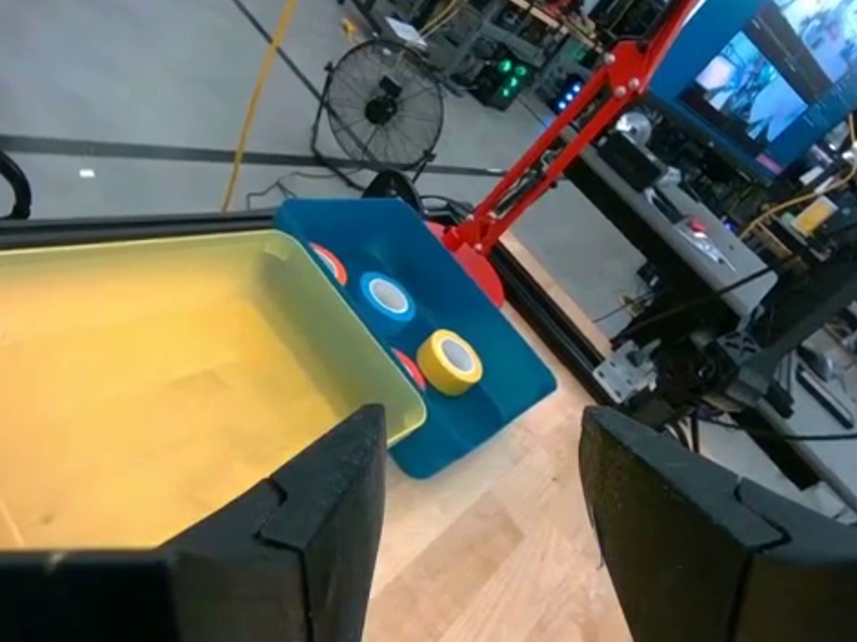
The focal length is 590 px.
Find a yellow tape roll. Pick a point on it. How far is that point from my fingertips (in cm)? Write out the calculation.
Where the fingertips would meet: pixel (479, 423), depth ≈ 11.0 cm
Yellow tape roll: pixel (446, 357), depth ≈ 54.6 cm
Forward = object depth - fingertip depth = 54.6 - 11.0 = 43.6 cm
Right of the fingertips ≈ 1.0 cm
Down from the fingertips ≈ 1.5 cm
Distance = √(forward² + right² + down²) = √(43.6² + 1.0² + 1.5²) = 43.6 cm
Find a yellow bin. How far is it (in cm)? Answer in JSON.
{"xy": [122, 371], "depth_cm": 36.7}
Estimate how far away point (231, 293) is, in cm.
46.0
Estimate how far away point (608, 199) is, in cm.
103.2
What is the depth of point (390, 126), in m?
2.647
